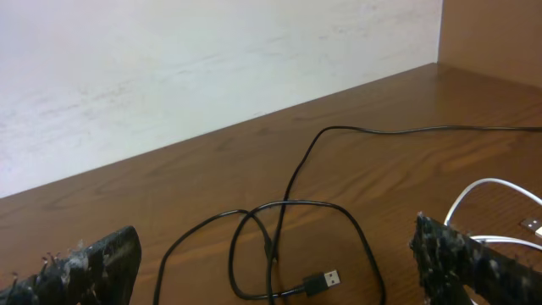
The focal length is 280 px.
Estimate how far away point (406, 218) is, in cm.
30.3
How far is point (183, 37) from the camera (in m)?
0.511
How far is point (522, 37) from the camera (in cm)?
47.6
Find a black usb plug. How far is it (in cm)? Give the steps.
Location: (317, 283)
Edges: (304, 288), (338, 276)
Apparent size = sqrt((338 - 304)^2 + (288 - 276)^2) = 36 px
Physical size ≈ 3.4 cm
Distance = focal length * physical size / apparent size = 280 * 3.4 / 36 = 26.4 cm
